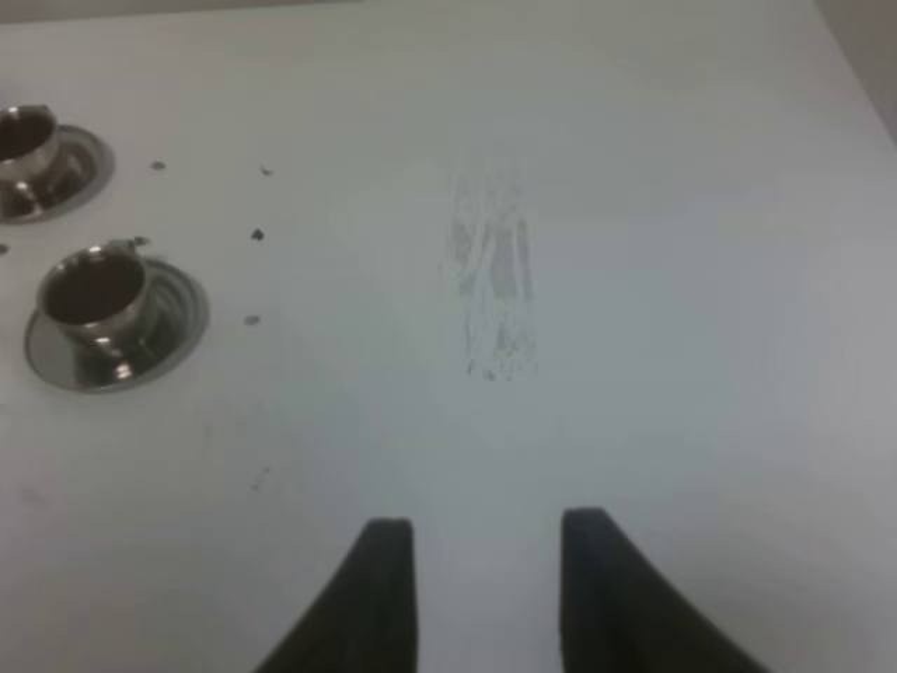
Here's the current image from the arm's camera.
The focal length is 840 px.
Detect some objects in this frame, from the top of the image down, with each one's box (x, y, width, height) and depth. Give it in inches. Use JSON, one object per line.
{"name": "metal saucer", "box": [0, 125, 114, 99], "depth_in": 22.5}
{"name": "metal cup", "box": [38, 241, 123, 119], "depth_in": 18.2}
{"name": "metal saucer", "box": [25, 259, 184, 134], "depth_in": 18.2}

